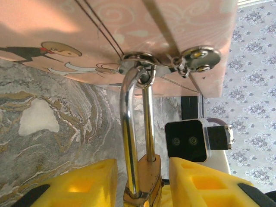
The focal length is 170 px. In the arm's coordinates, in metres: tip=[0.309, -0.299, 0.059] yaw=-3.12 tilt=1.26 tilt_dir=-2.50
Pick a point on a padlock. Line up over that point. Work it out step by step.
Padlock: pixel (144, 174)
Going straight down, the gripper lands at: (80, 161)
Gap right in the picture ≈ 0.008 m
Gap up in the picture ≈ -0.006 m
Picture right, in the arm's axes = (cos(yaw), sin(yaw)) = (cos(-3.12), sin(-3.12)) = (-1.000, -0.022)
Picture up, in the arm's axes = (-sin(yaw), cos(yaw)) = (0.022, -1.000)
Move = gap right · picture right + gap up · picture up = 0.008 · (-1.000, -0.022) + (-0.006) · (0.022, -1.000) = (-0.008, 0.006) m
Target = tip + move = (0.309, -0.299) + (-0.008, 0.006) = (0.301, -0.293) m
Length of the move = √((-0.008)² + 0.006²) = 0.010 m
Lined up to begin with (within 0.02 m)? 0.010 < 0.02, so yes
